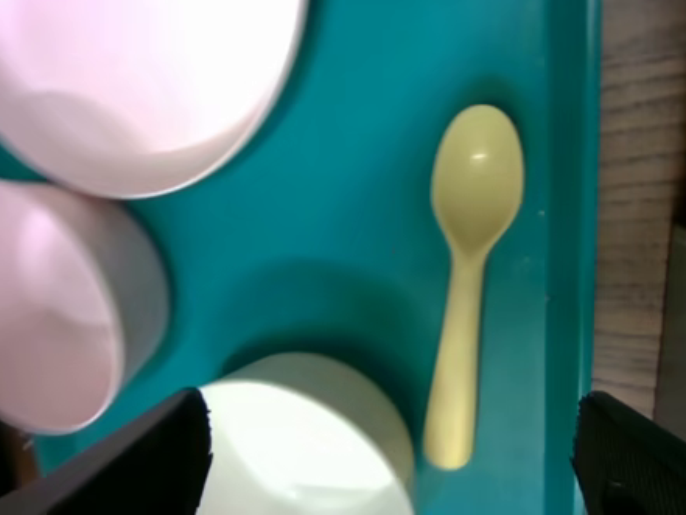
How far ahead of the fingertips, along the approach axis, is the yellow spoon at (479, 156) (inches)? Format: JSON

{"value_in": 4.2}

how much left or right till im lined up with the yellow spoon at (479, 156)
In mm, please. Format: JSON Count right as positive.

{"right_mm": 32}

